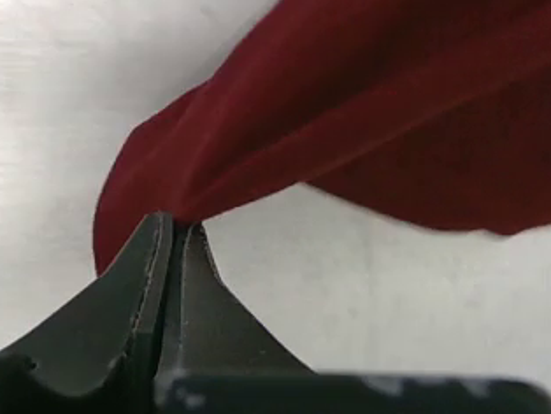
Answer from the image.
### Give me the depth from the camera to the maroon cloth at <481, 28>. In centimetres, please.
24.0 centimeters.

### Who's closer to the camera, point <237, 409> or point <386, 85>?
Point <237, 409>.

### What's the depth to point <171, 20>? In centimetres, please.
22.6 centimeters.

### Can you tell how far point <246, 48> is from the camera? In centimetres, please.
22.9 centimeters.

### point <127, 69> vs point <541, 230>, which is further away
Point <541, 230>.

